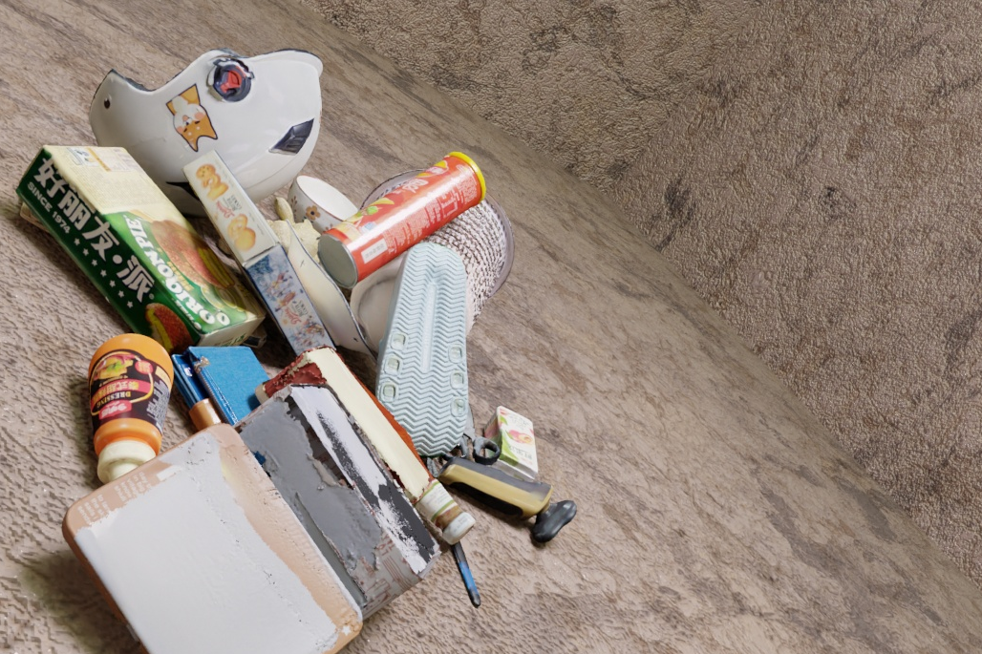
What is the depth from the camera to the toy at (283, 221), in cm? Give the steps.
Edge pixels: (217, 242), (318, 252)
Actual span across the view ≈ 12.9 cm
Apparent span = √((318 − 217)² + (252 − 242)²) = 101 px
Focal length ≈ 880 px
Distance from the camera = focal length × actual span ÷ apparent span = 880 × 12.9 ÷ 101 = 112.4 cm
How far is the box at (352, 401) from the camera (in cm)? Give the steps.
Edge pixels: (269, 379), (432, 484)
Actual span across the view ≈ 17.7 cm
Apparent span = √((432 − 269)² + (484 − 379)²) = 194 px
Distance from the camera = focal length × actual span ÷ apparent span = 880 × 17.7 ÷ 194 = 80.3 cm
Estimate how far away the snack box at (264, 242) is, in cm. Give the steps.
Edge pixels: (198, 158), (319, 347)
Actual span across the view ≈ 23.9 cm
Apparent span = √((319 − 198)² + (347 − 158)²) = 224 px
Distance from the camera = focal length × actual span ÷ apparent span = 880 × 23.9 ÷ 224 = 93.9 cm
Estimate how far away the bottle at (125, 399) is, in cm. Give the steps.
Edge pixels: (123, 333), (133, 469)
Actual span across the view ≈ 10.6 cm
Apparent span = √((133 − 123)² + (469 − 333)²) = 136 px
Distance from the camera = focal length × actual span ÷ apparent span = 880 × 10.6 ÷ 136 = 68.6 cm
